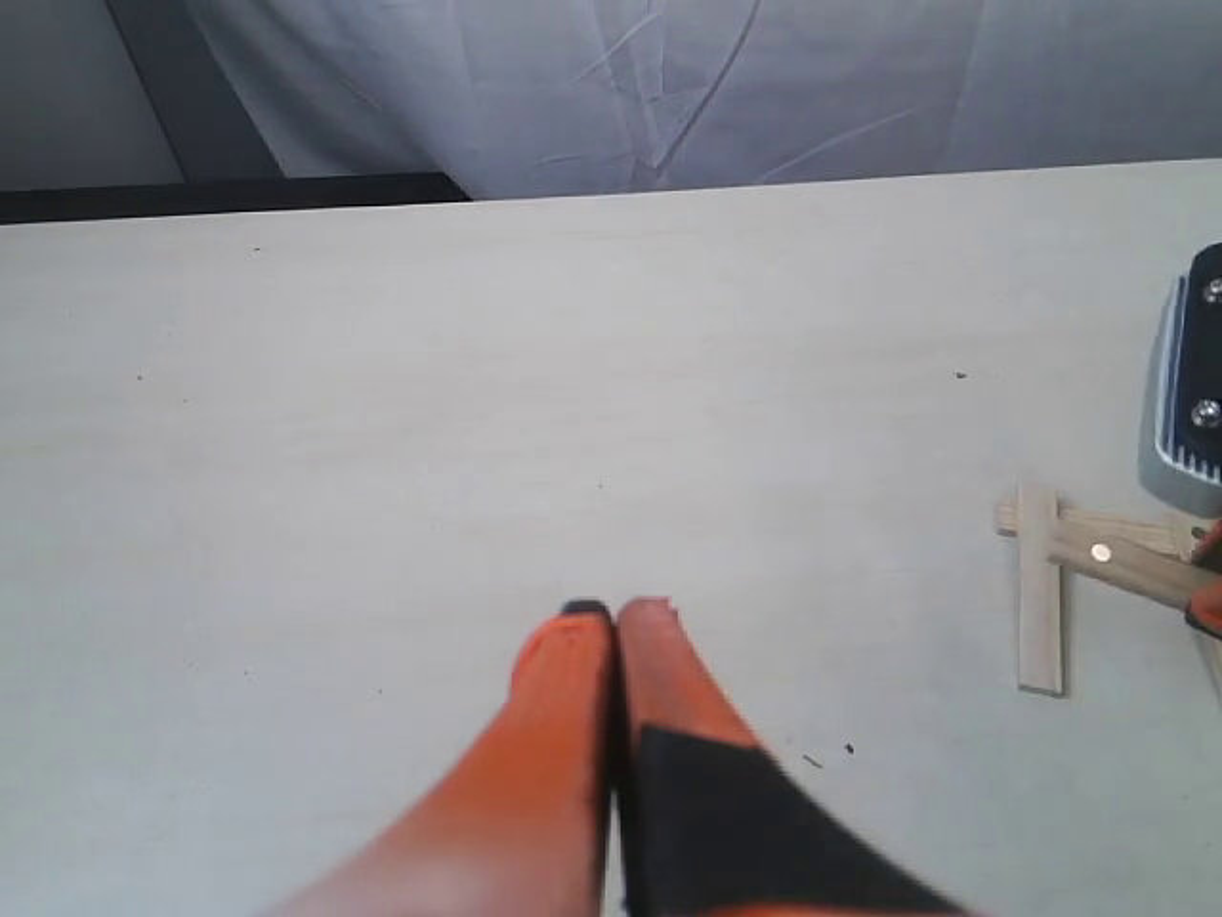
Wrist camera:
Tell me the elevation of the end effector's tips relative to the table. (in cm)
about 30.5 cm

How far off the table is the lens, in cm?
about 41.7 cm

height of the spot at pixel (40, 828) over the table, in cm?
about 0.0 cm

